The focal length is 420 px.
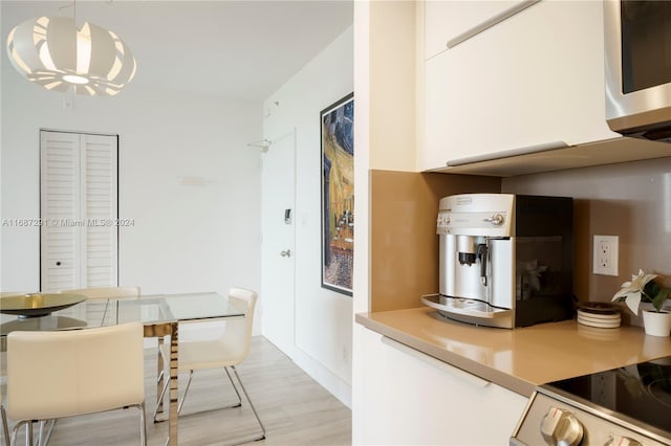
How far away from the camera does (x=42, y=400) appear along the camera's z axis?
170cm

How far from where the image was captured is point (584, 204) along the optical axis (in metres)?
1.48

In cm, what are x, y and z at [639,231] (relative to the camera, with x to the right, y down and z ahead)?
(95, 3, 130)

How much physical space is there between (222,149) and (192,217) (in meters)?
0.79

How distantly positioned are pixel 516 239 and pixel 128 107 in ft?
12.8

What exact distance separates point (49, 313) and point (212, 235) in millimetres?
2229

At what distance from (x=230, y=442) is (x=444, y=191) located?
6.01ft

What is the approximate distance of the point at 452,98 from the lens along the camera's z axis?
150 centimetres

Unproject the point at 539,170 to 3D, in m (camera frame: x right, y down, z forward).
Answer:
(0.78, -0.20, 1.58)

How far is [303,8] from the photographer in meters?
2.58

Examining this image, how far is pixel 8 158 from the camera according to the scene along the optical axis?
354 cm

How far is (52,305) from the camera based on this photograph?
222cm

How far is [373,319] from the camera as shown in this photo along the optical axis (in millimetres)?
1461

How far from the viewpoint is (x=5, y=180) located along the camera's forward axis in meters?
3.53

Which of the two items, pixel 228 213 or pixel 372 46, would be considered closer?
pixel 372 46

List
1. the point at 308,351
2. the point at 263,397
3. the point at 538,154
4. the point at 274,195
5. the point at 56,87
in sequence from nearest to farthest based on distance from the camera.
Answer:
1. the point at 538,154
2. the point at 56,87
3. the point at 263,397
4. the point at 308,351
5. the point at 274,195

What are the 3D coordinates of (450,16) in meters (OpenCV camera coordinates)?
(0.41, -0.74, 1.49)

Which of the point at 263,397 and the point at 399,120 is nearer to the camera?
the point at 399,120

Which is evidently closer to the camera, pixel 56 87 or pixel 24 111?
pixel 56 87

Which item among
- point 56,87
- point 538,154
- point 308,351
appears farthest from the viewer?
point 308,351

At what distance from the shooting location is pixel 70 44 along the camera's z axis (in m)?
1.79

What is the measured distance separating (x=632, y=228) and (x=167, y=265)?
12.8 feet

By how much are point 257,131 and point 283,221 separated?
3.98ft
